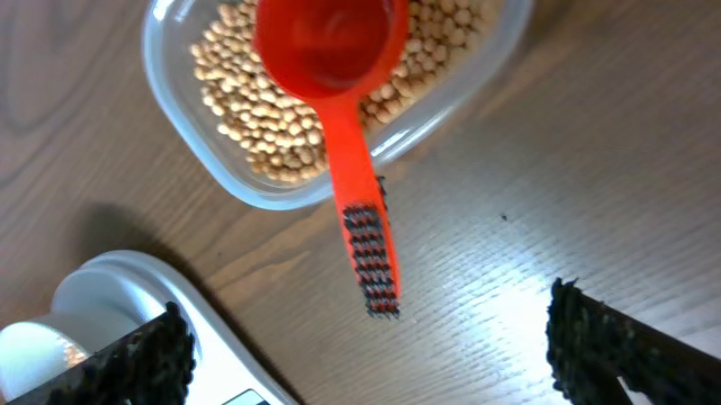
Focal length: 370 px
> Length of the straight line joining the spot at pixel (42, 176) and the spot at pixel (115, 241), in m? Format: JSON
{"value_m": 0.089}
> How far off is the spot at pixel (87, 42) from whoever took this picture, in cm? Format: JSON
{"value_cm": 26.4}
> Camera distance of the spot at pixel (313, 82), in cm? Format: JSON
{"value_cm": 15.6}
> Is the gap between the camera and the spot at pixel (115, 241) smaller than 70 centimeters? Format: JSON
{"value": true}
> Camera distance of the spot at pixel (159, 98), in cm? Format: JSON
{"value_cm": 17.1}
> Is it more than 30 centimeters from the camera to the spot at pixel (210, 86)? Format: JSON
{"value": false}
